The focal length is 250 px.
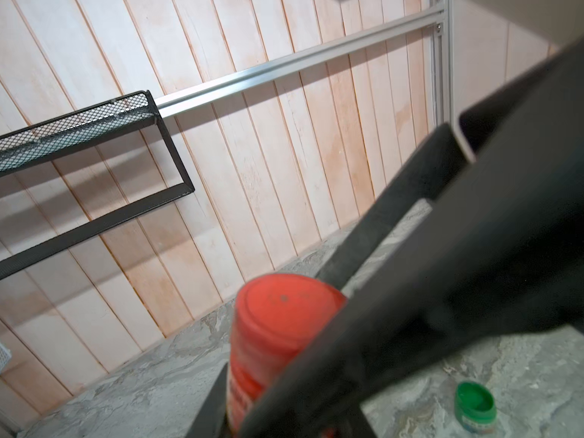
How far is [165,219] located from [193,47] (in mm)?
286

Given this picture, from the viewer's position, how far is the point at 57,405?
42.7 cm

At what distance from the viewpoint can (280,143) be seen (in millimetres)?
541

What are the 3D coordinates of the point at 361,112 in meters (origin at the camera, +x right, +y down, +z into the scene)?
(0.162, -0.236, 0.616)

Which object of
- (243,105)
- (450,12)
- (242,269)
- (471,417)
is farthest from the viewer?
(450,12)

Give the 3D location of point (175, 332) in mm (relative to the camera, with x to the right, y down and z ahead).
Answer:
(-238, 216, 501)

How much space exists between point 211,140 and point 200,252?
0.207 m

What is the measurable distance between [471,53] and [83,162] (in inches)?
33.16

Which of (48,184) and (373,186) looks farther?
(373,186)

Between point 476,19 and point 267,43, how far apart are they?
1.583ft

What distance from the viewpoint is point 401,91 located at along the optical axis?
0.655 metres

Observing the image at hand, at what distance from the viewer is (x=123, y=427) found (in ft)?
1.171

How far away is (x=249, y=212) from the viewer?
0.539m

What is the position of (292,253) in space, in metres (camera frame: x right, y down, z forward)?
(0.000, 0.079, 0.610)

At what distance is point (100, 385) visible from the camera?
0.440m

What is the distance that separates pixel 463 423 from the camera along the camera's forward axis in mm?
256

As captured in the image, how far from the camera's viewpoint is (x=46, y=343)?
0.401m

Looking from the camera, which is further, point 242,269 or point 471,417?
point 242,269

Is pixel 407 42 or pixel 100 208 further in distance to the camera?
pixel 407 42

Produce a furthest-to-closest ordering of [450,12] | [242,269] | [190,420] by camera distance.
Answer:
[450,12]
[242,269]
[190,420]

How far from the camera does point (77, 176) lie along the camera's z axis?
1.292 ft

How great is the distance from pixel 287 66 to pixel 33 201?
1.536 feet

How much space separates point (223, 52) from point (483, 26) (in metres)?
0.574
